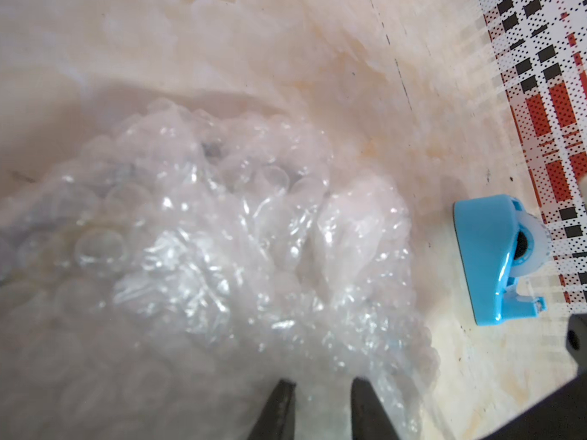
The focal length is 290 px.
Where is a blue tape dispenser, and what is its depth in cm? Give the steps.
Location: (481, 261)
Opposite edges: (462, 266), (550, 248)
Apparent span = sqrt((550 - 462)**2 + (266 - 248)**2) = 90 px
True span ~ 7.9 cm
Depth = focal length * true span / apparent span = 290 * 7.9 / 90 = 25.5 cm
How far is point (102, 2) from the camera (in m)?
0.093
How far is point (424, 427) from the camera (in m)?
0.164
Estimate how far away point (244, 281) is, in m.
0.087
